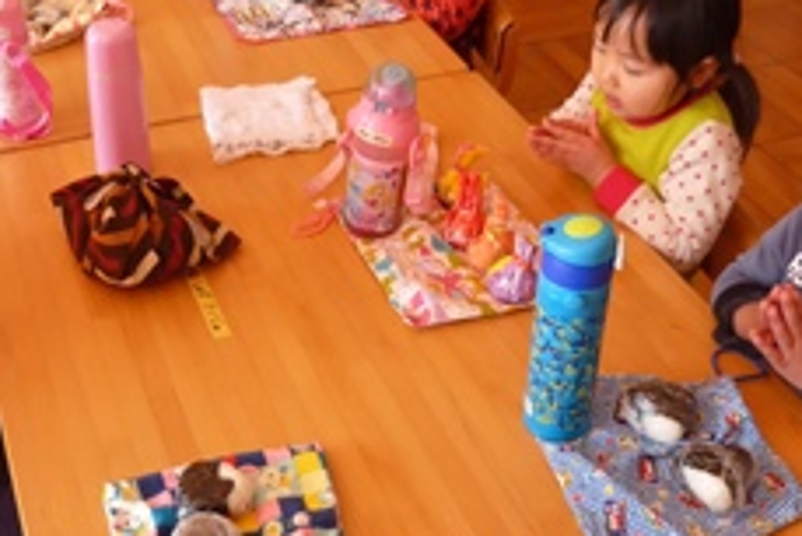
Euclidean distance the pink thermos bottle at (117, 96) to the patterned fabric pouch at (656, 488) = 0.73 meters
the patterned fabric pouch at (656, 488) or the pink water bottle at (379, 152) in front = The patterned fabric pouch
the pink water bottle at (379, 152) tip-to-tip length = 0.18 meters
